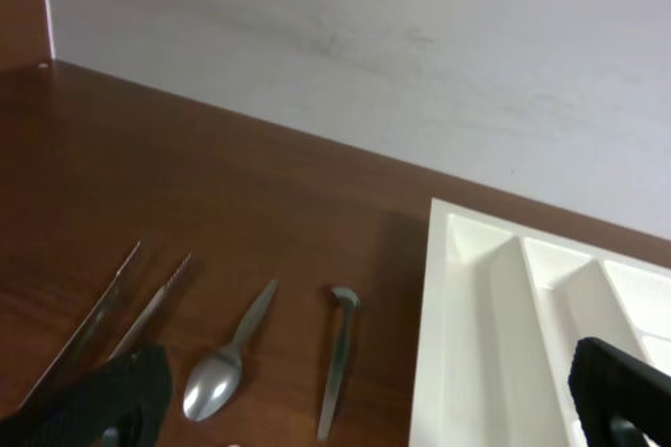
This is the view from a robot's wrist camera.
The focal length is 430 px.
### Fingertips to the spoon at [217, 373]: how far? In m, please.
0.198

